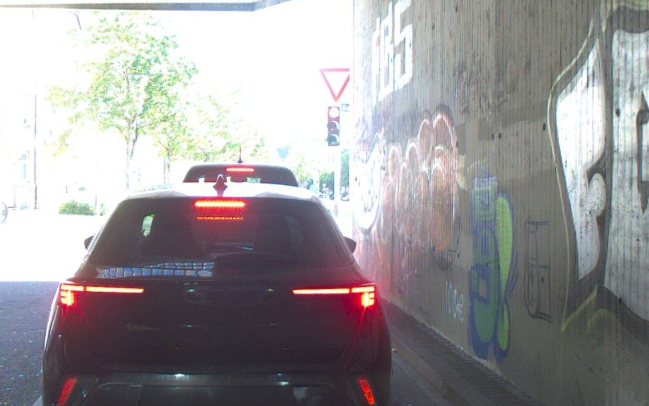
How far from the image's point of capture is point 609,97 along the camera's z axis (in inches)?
216

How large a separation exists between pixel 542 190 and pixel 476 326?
208 centimetres

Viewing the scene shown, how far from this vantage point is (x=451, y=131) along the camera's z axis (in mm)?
9179

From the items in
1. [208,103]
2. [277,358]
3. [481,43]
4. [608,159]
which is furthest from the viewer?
[208,103]

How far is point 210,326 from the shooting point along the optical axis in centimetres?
422

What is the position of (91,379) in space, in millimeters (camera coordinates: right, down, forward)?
(-1084, 786, 4253)

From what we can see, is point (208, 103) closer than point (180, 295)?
No

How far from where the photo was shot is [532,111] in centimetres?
681

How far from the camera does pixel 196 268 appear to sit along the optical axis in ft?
14.5

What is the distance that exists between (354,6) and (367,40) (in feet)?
4.61

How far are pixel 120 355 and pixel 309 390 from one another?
0.89 metres

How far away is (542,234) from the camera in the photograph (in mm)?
6657

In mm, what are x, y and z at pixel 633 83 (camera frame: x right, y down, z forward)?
(1683, -624, 5153)

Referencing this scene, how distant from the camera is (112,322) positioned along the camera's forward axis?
4.27 meters

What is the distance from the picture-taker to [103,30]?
53.2 meters

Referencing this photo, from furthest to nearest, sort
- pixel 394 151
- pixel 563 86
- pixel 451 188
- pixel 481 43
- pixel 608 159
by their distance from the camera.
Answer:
pixel 394 151
pixel 451 188
pixel 481 43
pixel 563 86
pixel 608 159

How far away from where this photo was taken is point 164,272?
14.2ft

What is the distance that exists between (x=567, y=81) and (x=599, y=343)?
1.61 m

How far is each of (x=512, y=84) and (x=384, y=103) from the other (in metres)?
5.60

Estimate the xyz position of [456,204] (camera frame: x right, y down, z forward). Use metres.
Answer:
(1.26, 0.01, 8.97)

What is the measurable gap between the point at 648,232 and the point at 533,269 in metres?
1.86

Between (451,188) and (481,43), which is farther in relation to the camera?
(451,188)

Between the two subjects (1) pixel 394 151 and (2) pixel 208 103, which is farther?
(2) pixel 208 103
